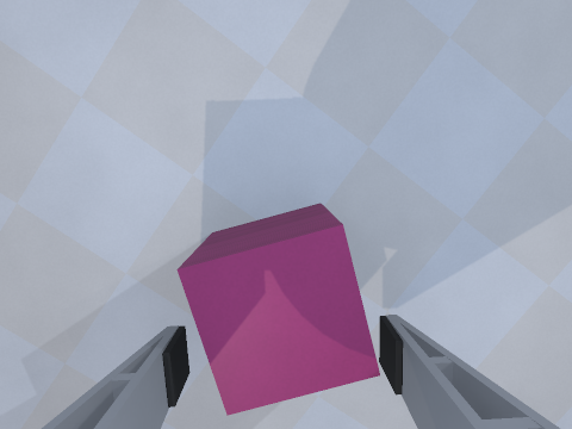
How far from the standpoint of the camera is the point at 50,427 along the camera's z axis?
6.0cm

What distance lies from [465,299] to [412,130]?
0.07m

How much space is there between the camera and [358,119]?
11.3cm

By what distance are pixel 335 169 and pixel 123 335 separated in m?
0.10

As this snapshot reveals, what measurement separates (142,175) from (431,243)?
109 millimetres

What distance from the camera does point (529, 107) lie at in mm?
113

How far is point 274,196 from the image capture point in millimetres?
117

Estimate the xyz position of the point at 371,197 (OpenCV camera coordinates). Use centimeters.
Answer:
(3.1, -0.6, 11.7)

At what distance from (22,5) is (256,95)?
81mm

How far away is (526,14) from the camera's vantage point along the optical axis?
4.27 inches

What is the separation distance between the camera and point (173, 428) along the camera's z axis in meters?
0.13

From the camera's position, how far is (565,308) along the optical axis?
126 mm

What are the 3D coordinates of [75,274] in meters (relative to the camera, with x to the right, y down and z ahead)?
(-0.078, 0.022, 0.120)

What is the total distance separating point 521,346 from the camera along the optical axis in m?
0.13
